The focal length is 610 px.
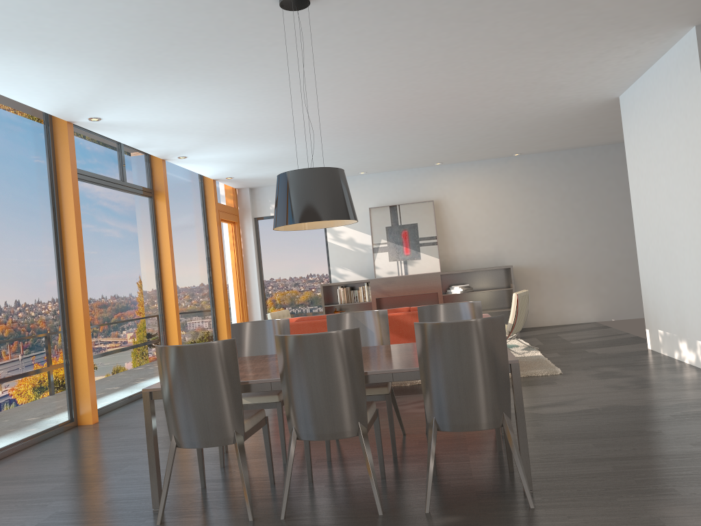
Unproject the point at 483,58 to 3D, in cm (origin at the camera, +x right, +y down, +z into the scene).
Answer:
(124, -186, 567)

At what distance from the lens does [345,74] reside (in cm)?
572

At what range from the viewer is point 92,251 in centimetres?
690

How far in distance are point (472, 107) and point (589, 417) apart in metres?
4.12

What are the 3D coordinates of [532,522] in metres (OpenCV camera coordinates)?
(0.86, 1.25, 2.87)

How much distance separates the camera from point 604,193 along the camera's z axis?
35.8ft

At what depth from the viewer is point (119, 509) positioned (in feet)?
11.9

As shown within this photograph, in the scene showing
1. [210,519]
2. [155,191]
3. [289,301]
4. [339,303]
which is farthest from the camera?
[289,301]

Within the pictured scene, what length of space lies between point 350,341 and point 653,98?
5.08m

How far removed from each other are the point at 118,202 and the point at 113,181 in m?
0.27

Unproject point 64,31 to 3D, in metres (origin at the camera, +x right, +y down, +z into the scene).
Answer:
(-2.00, -1.58, 4.25)

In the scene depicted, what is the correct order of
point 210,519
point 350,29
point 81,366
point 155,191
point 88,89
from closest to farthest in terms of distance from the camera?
point 210,519 → point 350,29 → point 88,89 → point 81,366 → point 155,191

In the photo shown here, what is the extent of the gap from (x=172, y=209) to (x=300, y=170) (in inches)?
231

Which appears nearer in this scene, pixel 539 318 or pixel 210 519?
pixel 210 519

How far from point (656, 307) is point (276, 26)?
534cm

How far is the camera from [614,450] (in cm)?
379

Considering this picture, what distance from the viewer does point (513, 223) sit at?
11138 millimetres

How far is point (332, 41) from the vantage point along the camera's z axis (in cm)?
490

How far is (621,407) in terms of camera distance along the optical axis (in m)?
4.80

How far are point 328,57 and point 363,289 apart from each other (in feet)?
19.9

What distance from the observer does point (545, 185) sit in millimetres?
11065

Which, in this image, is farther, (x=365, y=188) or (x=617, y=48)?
(x=365, y=188)

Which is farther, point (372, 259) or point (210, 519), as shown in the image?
point (372, 259)
